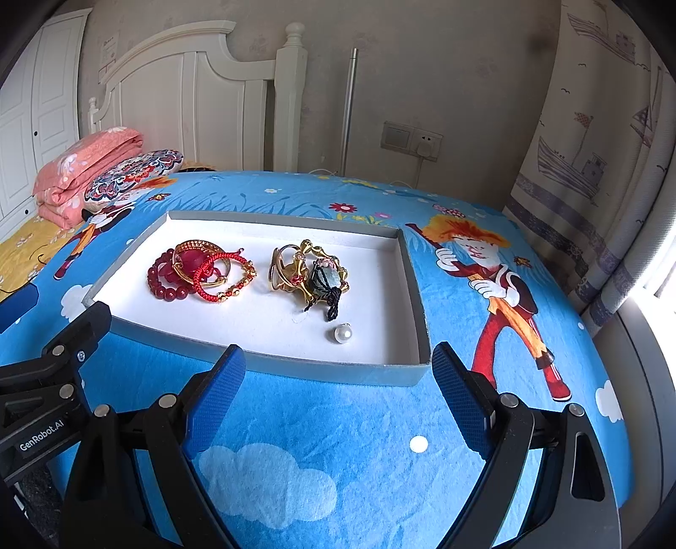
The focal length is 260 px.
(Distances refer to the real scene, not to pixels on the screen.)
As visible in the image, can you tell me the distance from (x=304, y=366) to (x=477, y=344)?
0.506 feet

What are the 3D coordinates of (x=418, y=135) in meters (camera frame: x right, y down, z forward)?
(0.234, -0.426, 0.664)

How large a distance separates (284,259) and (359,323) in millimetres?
107

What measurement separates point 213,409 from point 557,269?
59.2cm

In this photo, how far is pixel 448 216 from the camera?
0.413 m

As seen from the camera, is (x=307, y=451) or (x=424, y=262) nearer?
(x=307, y=451)

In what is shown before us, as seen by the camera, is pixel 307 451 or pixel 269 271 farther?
pixel 269 271

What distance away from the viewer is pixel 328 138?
0.744 m

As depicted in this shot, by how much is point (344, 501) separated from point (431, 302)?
192 millimetres

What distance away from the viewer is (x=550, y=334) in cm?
22.1

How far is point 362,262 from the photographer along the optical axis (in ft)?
0.894

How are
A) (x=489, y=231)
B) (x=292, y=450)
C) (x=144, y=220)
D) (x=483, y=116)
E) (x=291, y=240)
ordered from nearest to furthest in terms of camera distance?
(x=292, y=450), (x=291, y=240), (x=144, y=220), (x=489, y=231), (x=483, y=116)

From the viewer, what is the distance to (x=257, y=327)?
198 mm

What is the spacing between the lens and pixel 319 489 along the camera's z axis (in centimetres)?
11.4

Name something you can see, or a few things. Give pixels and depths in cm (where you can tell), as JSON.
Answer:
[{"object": "red cord bracelet", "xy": [211, 275]}, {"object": "single pearl", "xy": [343, 335], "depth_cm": 18.9}, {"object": "curtain", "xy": [592, 169]}, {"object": "white floor", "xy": [295, 336], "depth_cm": 19.6}]

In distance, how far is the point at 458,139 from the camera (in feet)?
2.074

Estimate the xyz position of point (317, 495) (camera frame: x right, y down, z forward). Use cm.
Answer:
(-1.3, 12.4, 11.1)

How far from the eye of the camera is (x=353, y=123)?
696 mm
